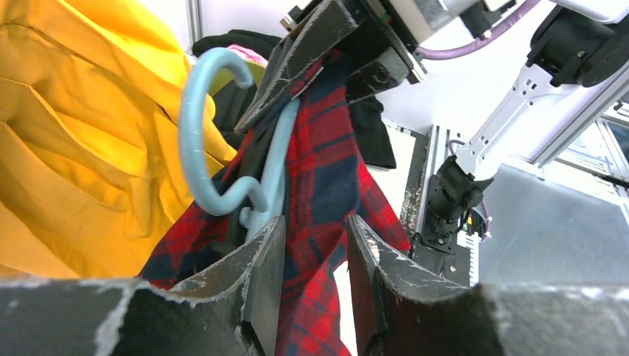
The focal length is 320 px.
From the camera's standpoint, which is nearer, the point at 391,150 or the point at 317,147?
the point at 317,147

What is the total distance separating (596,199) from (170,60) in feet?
3.34

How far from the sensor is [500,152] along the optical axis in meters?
0.51

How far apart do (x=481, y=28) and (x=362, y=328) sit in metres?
0.14

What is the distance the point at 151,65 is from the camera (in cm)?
25.3

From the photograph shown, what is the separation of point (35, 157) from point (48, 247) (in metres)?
0.13

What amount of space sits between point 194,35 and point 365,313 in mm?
1011

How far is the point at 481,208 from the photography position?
70.4 centimetres

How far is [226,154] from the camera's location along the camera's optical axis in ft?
1.17

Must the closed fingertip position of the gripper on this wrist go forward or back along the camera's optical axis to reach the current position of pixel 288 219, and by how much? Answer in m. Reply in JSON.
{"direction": "forward", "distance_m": 0.041}

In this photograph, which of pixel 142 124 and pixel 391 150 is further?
pixel 391 150

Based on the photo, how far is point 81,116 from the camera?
0.29m

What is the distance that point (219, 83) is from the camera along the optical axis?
0.63 m

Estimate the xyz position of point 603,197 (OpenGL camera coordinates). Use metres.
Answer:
(0.743, -0.049, -0.831)

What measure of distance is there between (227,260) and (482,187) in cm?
57.3

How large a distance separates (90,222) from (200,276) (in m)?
0.39

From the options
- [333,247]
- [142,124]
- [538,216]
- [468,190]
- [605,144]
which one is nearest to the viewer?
[333,247]

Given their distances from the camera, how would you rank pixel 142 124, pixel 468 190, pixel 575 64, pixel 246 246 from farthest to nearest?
pixel 468 190 → pixel 575 64 → pixel 142 124 → pixel 246 246

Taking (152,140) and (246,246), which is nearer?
(246,246)

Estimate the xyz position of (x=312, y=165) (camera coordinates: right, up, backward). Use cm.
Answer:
(-0.4, 0.8, -19.2)

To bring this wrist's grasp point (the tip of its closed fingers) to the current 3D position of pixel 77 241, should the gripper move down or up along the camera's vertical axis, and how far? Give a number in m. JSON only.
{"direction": "down", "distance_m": 0.059}

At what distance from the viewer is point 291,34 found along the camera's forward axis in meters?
0.23

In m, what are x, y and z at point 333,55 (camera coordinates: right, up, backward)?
(0.009, 0.079, -0.206)

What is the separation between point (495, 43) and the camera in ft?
2.32

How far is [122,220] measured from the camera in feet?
1.32

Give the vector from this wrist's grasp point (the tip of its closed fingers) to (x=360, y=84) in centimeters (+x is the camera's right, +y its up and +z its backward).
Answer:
(2.8, 7.8, -5.3)

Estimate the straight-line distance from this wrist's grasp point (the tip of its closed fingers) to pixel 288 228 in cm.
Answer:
4.5
